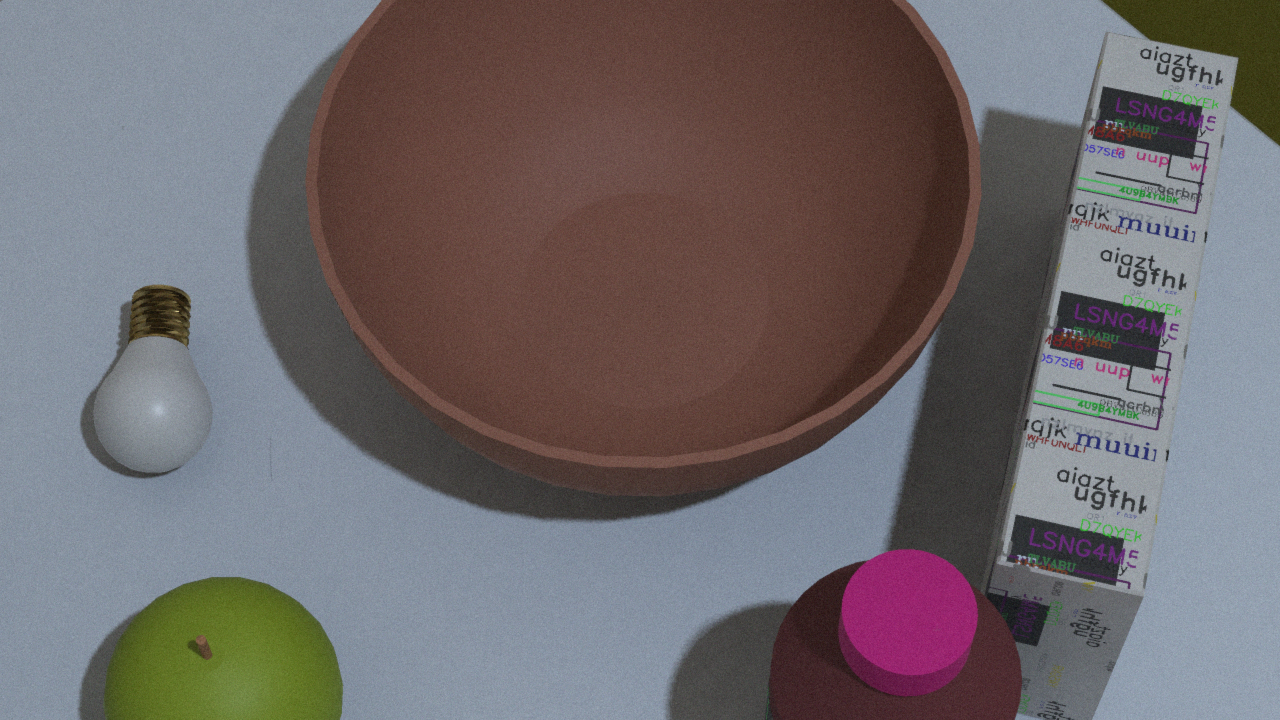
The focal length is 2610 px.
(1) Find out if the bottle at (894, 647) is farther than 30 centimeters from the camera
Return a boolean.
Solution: true
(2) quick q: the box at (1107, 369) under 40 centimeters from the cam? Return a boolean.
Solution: false
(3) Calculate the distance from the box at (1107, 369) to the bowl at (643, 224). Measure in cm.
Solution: 17.2
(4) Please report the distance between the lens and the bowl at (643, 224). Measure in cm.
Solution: 76.0
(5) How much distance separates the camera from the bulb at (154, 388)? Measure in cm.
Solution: 70.5
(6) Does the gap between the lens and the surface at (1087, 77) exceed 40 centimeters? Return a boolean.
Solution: true
